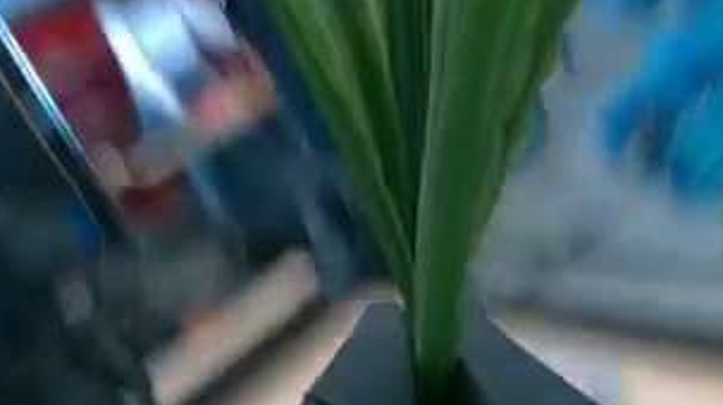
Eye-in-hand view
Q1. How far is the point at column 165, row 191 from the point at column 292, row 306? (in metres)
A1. 2.495 metres.

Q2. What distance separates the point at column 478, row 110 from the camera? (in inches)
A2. 3.5 inches.

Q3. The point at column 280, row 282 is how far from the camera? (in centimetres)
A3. 85.8 centimetres.

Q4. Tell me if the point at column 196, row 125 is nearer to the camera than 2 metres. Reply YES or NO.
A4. NO.

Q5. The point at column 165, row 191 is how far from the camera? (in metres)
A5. 3.157 metres.

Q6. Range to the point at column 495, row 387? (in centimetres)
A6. 7.8 centimetres.

